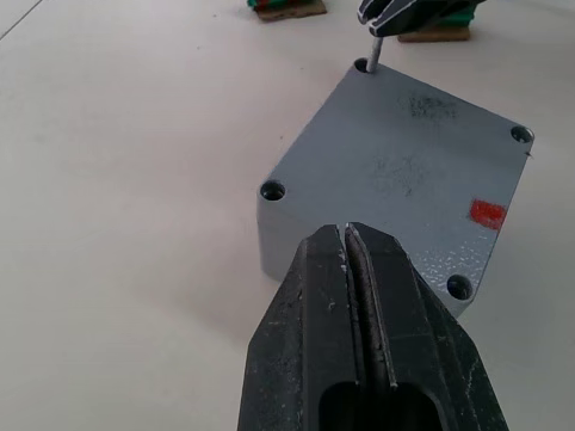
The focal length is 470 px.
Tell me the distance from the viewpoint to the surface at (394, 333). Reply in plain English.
The range from the camera to the surface at (394, 333) is 2.5 in.
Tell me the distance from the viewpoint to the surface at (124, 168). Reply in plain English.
The range from the camera to the surface at (124, 168) is 8.5 in.
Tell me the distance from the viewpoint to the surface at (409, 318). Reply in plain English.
The range from the camera to the surface at (409, 318) is 2.6 in.
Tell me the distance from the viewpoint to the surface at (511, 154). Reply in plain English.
The range from the camera to the surface at (511, 154) is 6.3 in.
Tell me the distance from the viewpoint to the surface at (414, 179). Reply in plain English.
The range from the camera to the surface at (414, 179) is 6.1 in.
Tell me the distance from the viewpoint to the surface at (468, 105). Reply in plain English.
The range from the camera to the surface at (468, 105) is 6.7 in.
